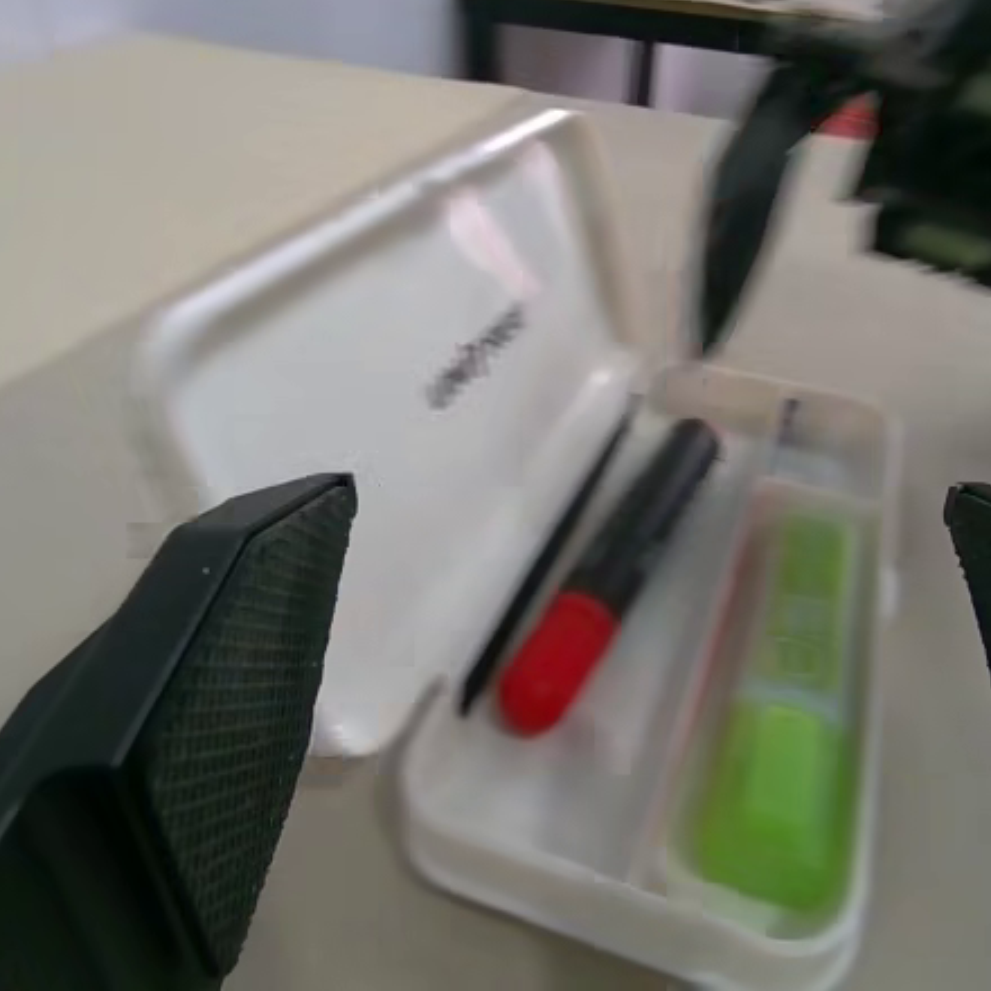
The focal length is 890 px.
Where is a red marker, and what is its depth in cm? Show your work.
Pixel: (597, 591)
Edge pixels: (581, 558), (636, 597)
Apparent size = √((636 - 581)² + (597 - 558)²) = 67 px
Actual size ≈ 1.8 cm
Distance = focal length × actual size / apparent size = 890 × 1.8 / 67 = 23.9 cm
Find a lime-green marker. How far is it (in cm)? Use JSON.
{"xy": [771, 703], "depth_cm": 20.3}
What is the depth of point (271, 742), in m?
0.075
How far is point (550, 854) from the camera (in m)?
0.172
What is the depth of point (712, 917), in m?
0.157
